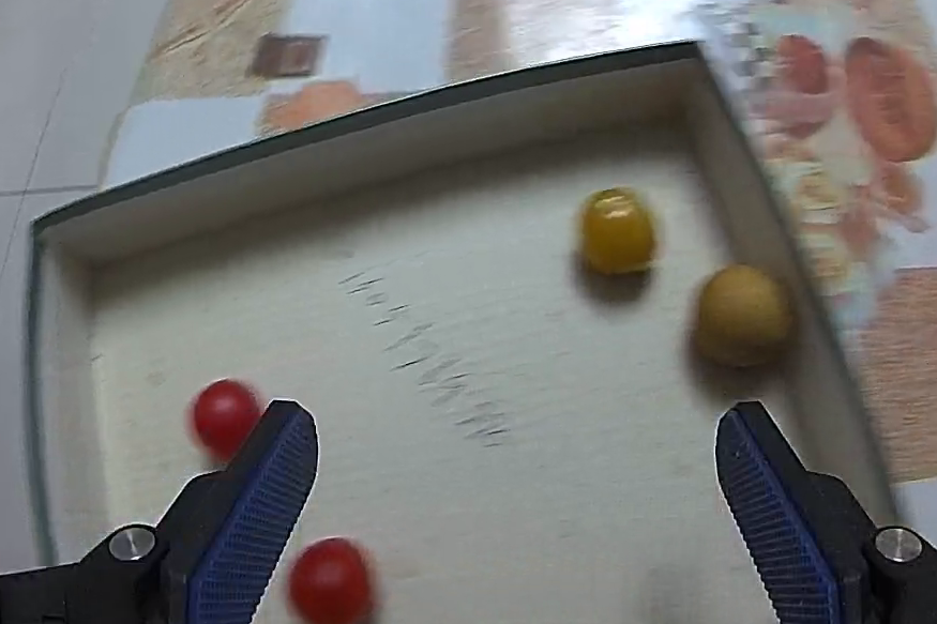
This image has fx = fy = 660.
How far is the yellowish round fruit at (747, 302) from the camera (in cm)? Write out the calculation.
Real size ≈ 2.6 cm
Opposite edges: (730, 365), (757, 268)
Apparent size = √((757 − 730)² + (365 − 268)²) = 101 px
Depth = focal length × real size ÷ apparent size = 660 × 2.6 ÷ 101 = 17.0 cm
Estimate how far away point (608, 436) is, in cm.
16.7
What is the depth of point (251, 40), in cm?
23.1
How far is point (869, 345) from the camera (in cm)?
17.5
